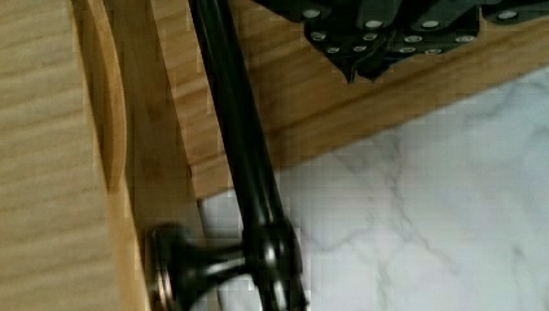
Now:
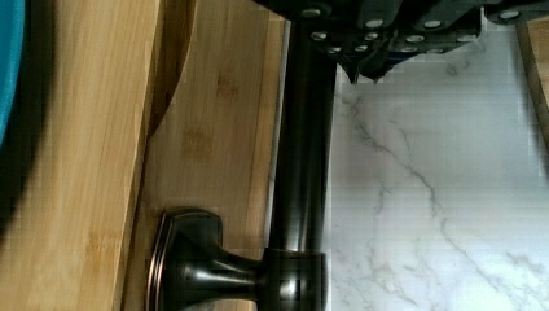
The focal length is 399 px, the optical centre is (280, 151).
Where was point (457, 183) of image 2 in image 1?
[42, 228]
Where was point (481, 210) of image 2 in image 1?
[59, 242]
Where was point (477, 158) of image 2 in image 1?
[49, 207]
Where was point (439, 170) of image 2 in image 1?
[29, 223]
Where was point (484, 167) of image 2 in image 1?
[55, 212]
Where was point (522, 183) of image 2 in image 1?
[77, 215]
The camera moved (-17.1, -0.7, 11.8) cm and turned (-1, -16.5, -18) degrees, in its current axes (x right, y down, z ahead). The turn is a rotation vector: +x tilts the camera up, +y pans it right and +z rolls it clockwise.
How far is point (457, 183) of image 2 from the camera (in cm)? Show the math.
Same point in image 1: (42, 228)
Lens distortion: small
With the camera's turn undone = (42, 228) rotated by (1, 16.5, 18) degrees = (168, 161)
Disparity in x = 168 - 457 = -289 px
Pixels from centre = 168 - 280 = -112 px
Depth = (focal length · move right - pixels from centre · move ahead) / disparity = (399 · (-17.1) - (-112) · 11.8) / (-289) = (-6822.9 - (-1321.6)) / (-289) = -5501.3 / (-289) = 19.0 cm
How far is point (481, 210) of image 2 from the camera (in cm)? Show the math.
Same point in image 1: (59, 242)
Lens distortion: small
With the camera's turn undone = (59, 242) rotated by (1, 16.5, 18) degrees = (177, 177)
Disparity in x = 177 - 481 = -304 px
Pixels from centre = 177 - 280 = -103 px
Depth = (focal length · move right - pixels from centre · move ahead) / disparity = (399 · (-17.1) - (-103) · 11.8) / (-304) = (-6822.9 - (-1215.4)) / (-304) = -5607.5 / (-304) = 18.4 cm
